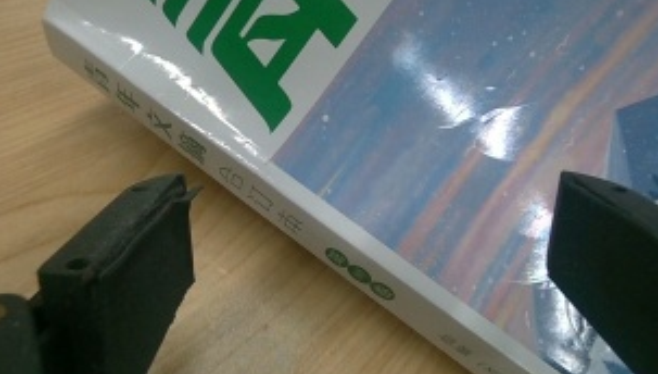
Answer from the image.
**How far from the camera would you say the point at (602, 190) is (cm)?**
The point at (602, 190) lies at roughly 7.8 cm from the camera.

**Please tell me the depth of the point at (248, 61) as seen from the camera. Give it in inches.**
The camera sees the point at (248, 61) at a depth of 4.7 in.

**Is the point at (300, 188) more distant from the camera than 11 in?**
No.

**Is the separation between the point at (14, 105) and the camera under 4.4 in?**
No.

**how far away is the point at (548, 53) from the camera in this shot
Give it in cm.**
The point at (548, 53) lies at roughly 11.1 cm from the camera.

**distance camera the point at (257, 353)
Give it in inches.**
In this image, the depth of the point at (257, 353) is roughly 5.0 in.

